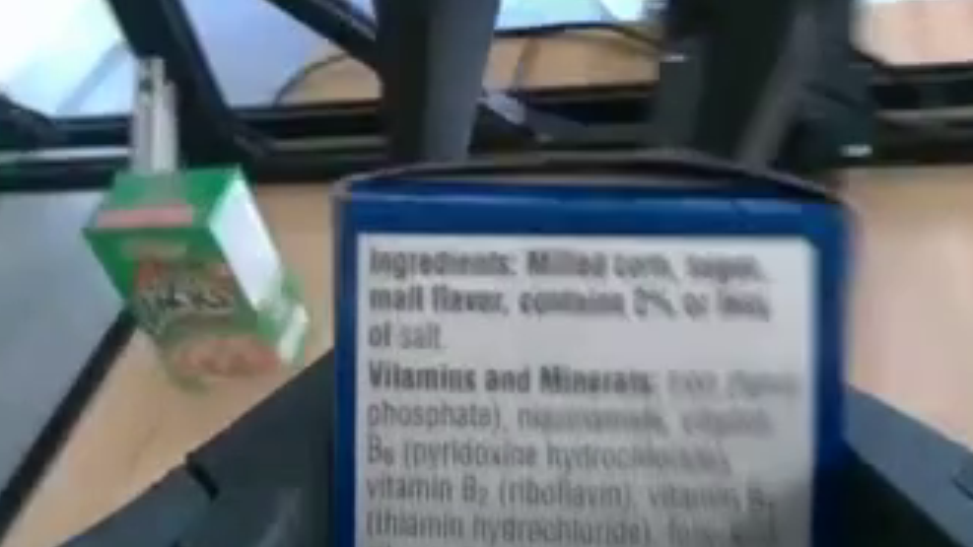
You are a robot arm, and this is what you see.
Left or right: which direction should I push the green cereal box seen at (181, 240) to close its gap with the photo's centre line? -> Right
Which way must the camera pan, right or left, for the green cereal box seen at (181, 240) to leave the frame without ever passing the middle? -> Right
